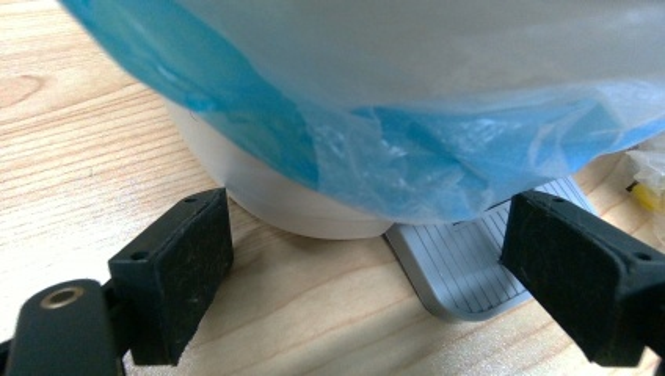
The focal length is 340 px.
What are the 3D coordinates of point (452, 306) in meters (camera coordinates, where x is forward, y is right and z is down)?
(0.098, 0.034, 0.034)

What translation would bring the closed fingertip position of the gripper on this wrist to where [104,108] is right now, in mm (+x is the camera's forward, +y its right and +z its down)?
(9, -93, -36)

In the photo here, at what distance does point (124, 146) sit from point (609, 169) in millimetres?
192

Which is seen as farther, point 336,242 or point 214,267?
point 336,242

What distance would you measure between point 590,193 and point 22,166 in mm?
205

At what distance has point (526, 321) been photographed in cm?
10.6

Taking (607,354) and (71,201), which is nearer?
(607,354)

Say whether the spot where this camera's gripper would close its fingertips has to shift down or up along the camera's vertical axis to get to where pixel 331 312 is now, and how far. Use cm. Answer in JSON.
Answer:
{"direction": "down", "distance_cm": 2.9}

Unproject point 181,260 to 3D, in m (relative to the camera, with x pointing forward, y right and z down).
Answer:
(0.066, -0.030, 0.014)

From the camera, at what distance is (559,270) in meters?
0.073

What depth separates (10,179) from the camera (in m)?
0.105

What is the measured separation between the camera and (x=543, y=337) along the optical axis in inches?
4.09

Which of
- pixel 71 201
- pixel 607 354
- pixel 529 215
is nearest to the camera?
pixel 607 354

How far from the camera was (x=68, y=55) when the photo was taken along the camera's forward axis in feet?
0.437

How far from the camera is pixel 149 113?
0.125m

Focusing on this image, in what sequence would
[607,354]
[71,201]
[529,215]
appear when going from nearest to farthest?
[607,354] < [529,215] < [71,201]

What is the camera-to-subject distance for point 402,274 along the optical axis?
0.107 meters

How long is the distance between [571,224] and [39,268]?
0.438 feet

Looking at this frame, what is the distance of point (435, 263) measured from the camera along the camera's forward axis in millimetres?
102

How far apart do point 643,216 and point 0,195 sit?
0.226 meters

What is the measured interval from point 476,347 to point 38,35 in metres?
0.197

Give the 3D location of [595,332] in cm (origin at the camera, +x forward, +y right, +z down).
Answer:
(6.4, 5.0, 2.7)

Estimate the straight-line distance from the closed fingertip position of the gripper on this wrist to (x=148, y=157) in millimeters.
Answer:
75

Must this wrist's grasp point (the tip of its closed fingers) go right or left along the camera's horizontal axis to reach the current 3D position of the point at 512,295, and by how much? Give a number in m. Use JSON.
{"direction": "right", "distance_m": 0.045}

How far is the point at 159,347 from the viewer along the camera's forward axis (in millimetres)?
62

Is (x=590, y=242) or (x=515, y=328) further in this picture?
(x=515, y=328)
